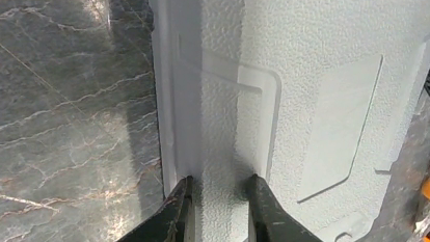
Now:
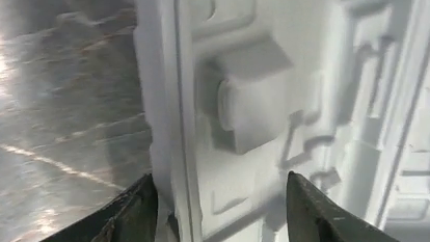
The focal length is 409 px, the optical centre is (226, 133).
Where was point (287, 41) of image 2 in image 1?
hidden
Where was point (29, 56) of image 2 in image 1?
out of view
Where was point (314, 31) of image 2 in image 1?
hidden
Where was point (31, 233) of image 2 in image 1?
out of view
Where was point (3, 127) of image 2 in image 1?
out of view
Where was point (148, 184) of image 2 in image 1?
on the gripper
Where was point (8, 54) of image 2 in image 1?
out of view
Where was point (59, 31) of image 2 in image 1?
out of view
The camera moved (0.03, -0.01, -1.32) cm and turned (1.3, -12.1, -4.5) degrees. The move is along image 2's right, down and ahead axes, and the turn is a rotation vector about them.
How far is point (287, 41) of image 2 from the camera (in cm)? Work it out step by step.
Match in image 1: hidden, so can't triangulate
Depth by eye ≈ 14.4 cm
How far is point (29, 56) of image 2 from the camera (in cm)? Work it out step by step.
Match in image 1: out of view, so can't triangulate
Depth by eye ≈ 13.7 cm
